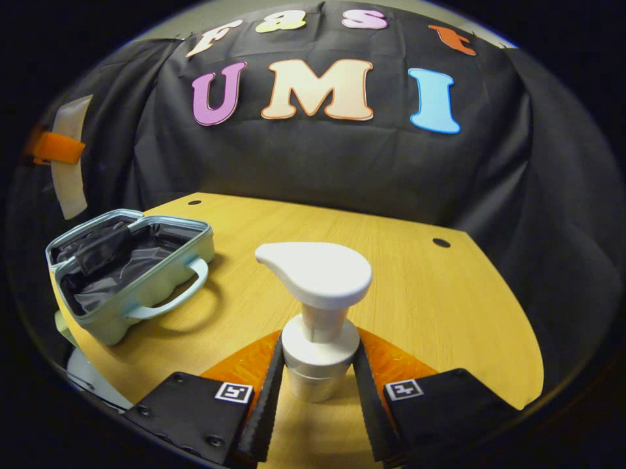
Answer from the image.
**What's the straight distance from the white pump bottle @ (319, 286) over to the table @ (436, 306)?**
33.1 centimetres.

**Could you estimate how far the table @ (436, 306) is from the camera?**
30.0 centimetres.

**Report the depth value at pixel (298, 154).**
67.2 centimetres.

